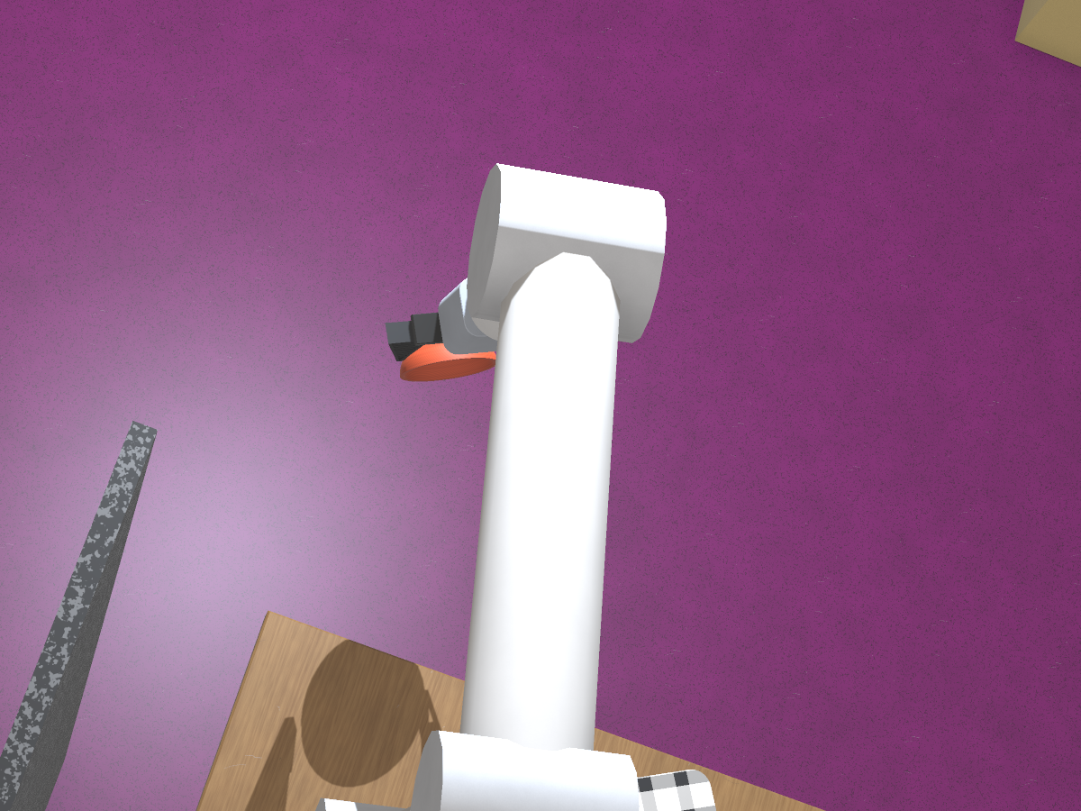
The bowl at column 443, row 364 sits 2.14 m from the camera.
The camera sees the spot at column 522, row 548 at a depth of 1.62 m.
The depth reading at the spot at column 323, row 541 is 3.11 m.
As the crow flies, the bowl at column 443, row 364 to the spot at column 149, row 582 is 1.01 m.
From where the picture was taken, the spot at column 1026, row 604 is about 3.30 m away.
